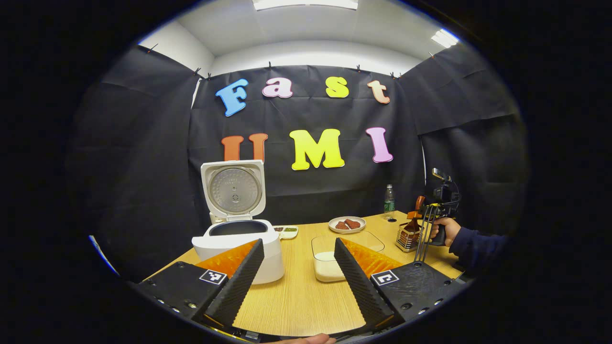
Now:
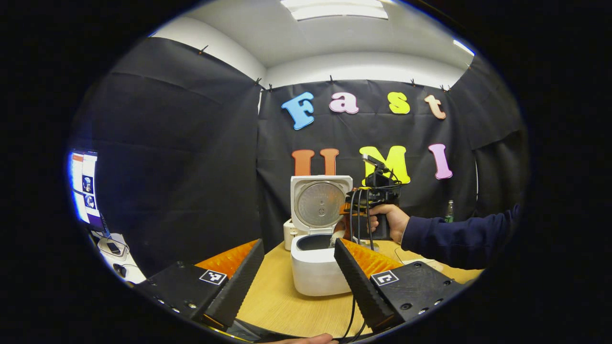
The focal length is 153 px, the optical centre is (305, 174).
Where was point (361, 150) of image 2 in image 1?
[291, 134]
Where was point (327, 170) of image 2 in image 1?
[255, 155]
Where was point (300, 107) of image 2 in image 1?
[233, 94]
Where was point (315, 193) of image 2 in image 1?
[226, 179]
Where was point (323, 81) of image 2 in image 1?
[262, 67]
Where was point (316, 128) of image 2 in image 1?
[247, 114]
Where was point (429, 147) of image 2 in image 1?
[367, 130]
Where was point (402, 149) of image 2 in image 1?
[336, 132]
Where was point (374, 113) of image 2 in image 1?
[309, 97]
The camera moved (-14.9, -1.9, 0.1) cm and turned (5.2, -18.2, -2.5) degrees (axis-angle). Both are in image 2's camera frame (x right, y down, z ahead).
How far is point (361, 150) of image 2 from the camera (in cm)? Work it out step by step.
In image 1: (291, 134)
Lens distortion: too large to triangulate
Depth: about 93.4 cm
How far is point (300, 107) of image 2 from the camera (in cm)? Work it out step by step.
In image 1: (233, 94)
Lens distortion: too large to triangulate
Depth: about 104.2 cm
